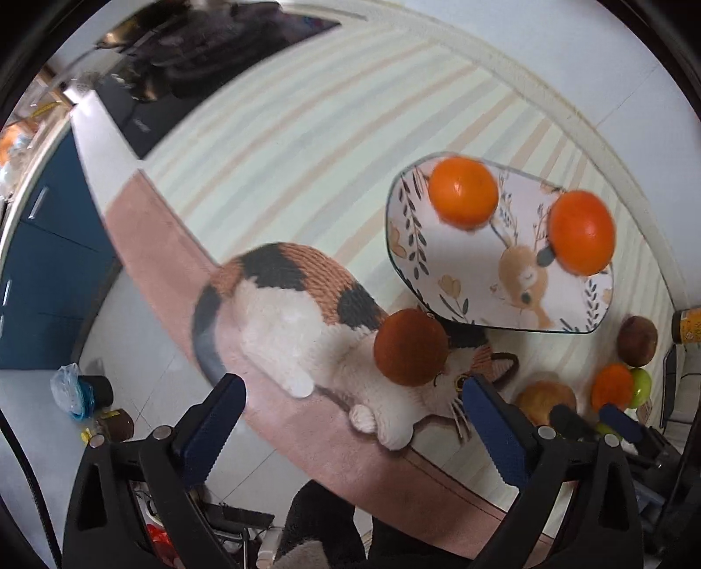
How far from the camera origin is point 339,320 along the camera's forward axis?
0.724 ft

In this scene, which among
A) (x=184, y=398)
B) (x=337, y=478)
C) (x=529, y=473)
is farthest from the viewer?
(x=184, y=398)

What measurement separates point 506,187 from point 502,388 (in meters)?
0.198

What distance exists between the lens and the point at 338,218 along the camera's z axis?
23.3 cm

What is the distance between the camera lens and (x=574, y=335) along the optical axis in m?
0.219

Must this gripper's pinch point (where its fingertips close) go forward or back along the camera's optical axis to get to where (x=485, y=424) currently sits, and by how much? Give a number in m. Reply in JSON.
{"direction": "back", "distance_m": 0.048}

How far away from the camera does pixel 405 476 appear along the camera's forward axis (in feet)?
0.661

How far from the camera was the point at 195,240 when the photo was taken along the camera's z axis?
0.752 feet

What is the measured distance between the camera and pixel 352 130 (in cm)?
24.6

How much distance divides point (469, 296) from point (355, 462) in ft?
0.575

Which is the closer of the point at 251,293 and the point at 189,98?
the point at 251,293

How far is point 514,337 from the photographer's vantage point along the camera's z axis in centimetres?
21.9

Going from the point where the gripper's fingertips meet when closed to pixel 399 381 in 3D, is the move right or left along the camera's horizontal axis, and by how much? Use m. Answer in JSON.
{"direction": "right", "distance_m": 0.032}

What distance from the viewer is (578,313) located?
0.209 metres

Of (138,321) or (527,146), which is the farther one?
(138,321)

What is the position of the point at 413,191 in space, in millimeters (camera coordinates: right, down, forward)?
(53, -92, 219)

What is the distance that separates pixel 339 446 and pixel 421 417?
0.075 metres

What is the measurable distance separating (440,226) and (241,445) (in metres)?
1.125

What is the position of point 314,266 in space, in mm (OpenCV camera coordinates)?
(-32, -26, 226)

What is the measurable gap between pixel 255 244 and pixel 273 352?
9.7cm

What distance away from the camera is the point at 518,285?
21.8cm

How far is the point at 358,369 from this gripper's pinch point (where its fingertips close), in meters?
0.088

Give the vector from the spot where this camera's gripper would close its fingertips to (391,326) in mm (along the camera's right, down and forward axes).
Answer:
(26, -15, 52)

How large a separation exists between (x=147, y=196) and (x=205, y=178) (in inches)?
3.48

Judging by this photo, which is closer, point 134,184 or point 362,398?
point 362,398

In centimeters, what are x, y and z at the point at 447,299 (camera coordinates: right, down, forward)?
(7.7, 0.2, 20.9)

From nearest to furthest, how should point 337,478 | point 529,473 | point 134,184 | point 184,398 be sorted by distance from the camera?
point 529,473 → point 337,478 → point 134,184 → point 184,398
